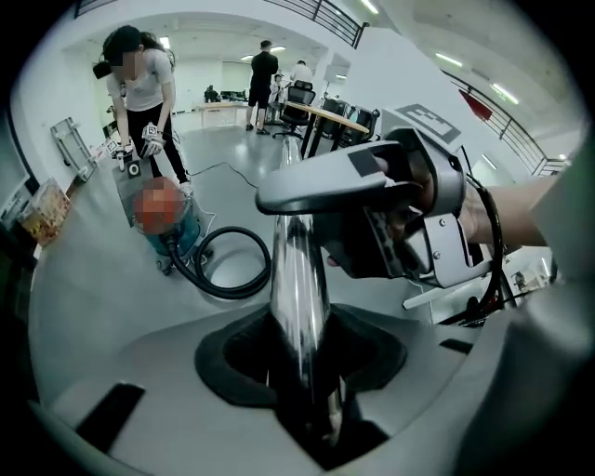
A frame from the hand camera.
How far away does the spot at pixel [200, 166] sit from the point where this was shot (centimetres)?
About 137.6 centimetres

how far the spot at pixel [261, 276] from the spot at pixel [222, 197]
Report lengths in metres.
About 0.829 metres

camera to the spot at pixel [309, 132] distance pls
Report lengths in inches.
About 65.3 inches

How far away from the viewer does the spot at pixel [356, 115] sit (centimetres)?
About 133.7 centimetres

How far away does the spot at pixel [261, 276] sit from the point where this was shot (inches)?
About 31.2 inches

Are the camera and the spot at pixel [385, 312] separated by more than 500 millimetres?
Yep

